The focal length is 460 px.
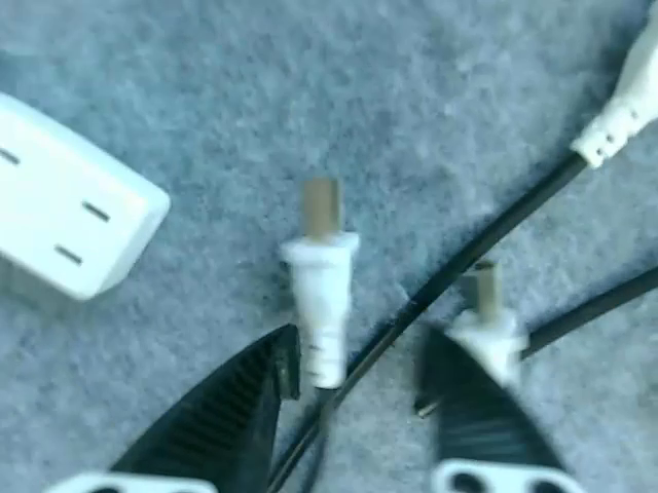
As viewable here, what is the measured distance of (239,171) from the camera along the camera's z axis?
12.0 cm

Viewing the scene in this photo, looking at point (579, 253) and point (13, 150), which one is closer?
point (13, 150)

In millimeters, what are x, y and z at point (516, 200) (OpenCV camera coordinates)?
(47, -12, 124)

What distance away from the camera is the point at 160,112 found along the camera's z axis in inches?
4.60

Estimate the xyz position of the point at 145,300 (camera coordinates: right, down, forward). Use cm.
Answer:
(-5.3, 1.4, 12.6)

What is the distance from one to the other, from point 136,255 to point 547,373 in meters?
0.118

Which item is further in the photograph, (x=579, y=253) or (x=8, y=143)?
(x=579, y=253)

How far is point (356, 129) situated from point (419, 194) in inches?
0.94

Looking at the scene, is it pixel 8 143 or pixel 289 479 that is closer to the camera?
pixel 8 143

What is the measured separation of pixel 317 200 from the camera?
0.341ft

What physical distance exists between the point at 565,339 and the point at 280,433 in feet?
0.283

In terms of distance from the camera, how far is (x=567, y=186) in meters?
0.125

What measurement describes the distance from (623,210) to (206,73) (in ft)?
0.379

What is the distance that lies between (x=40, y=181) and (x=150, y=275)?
0.035 m

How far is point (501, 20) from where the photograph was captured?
4.57 inches

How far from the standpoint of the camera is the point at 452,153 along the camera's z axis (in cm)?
12.1

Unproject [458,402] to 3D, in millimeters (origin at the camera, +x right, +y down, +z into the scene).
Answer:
(23, 31, 93)

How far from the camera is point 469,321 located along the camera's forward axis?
0.128 meters

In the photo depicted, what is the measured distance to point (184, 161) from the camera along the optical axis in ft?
0.391

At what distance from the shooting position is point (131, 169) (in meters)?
0.118

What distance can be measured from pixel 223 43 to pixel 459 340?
0.092 m
